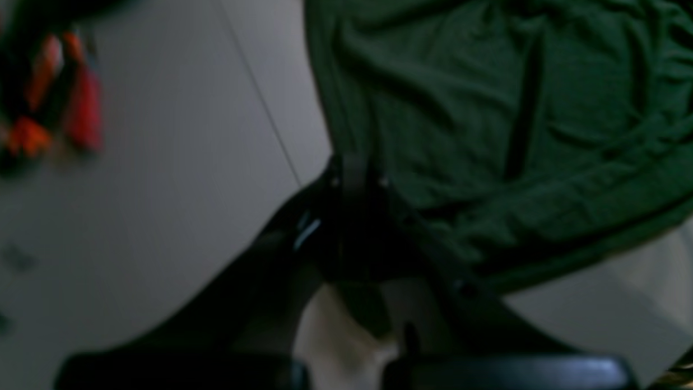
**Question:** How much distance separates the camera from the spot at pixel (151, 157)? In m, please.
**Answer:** Around 0.257 metres

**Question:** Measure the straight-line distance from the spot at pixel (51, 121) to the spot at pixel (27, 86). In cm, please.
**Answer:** Around 4.2 centimetres

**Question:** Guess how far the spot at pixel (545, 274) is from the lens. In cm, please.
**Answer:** Around 21.6 centimetres

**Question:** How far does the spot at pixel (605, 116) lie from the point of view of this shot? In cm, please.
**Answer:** Around 25.0 centimetres

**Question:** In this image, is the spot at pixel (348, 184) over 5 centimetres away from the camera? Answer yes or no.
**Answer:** Yes

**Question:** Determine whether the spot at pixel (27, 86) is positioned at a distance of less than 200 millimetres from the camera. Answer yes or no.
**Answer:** No

